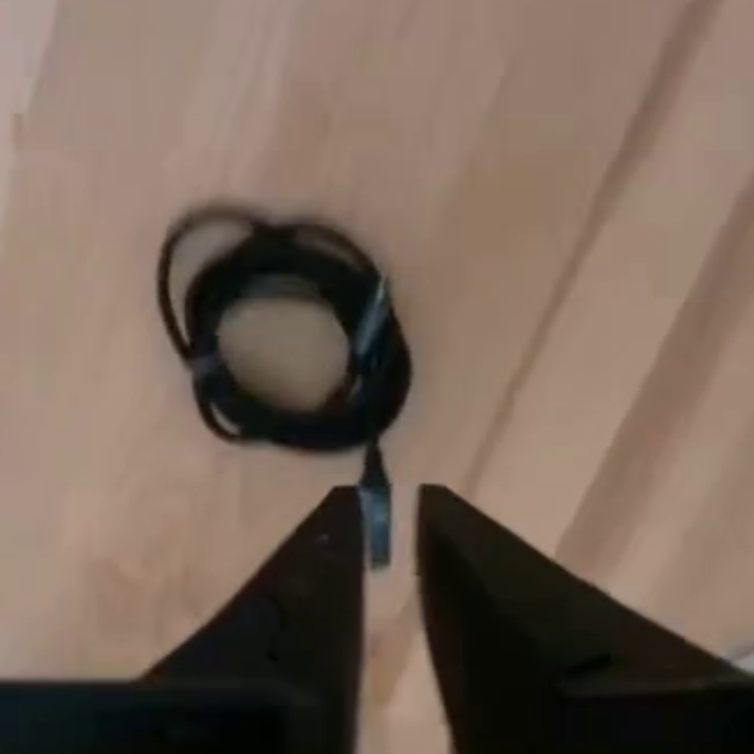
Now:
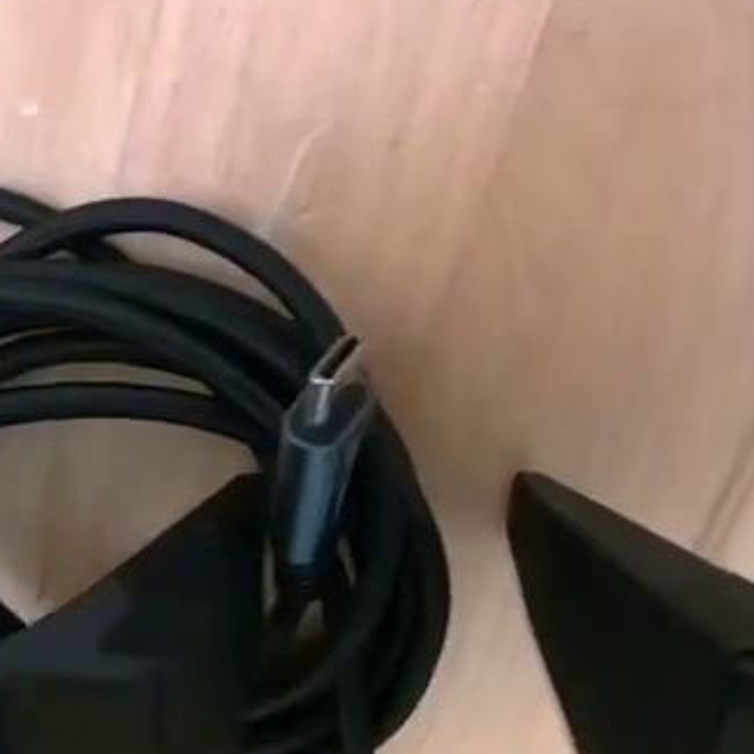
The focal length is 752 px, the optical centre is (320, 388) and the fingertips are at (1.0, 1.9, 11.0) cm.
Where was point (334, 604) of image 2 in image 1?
[366, 375]
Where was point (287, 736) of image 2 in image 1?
[352, 428]
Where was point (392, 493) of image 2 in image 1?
[393, 334]
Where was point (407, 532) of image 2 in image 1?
[399, 350]
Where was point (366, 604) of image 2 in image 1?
[386, 372]
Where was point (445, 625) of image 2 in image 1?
[408, 386]
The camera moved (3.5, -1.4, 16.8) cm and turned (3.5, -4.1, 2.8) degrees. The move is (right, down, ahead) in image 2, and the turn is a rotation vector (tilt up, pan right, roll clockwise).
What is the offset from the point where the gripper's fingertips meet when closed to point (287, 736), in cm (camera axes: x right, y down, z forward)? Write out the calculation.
In image 1: (352, 428)
Lens distortion: small
Without the rotation = (352, 428) rotated by (-3.5, 4.1, -2.8) degrees = (410, 472)
Disparity in y = 472 - 736 = -264 px
Pixels from centre = 472 - 388 = 84 px
Depth = (focal length · move down - pixels from centre · move ahead) / disparity = (752 · (-1.4) - 84 · 16.8) / (-264) = (-1052.8 - 1411.2) / (-264) = -2464 / (-264) = 9.3 cm
Right of the camera = (x - centre x) · depth / focal length = (287 - 320) · 9.3 / 752 = -0.4 cm
Down from the camera = (y - centre y) · depth / focal length = (736 - 388) · 9.3 / 752 = 4.3 cm
Offset = (right, down, depth) - fingertips = (-0.4, 4.3, 9.3) - (1.0, 1.9, 11.0) = (-1.4, 2.4, -1.7) cm
Is that point where the fingertips would close? maybe
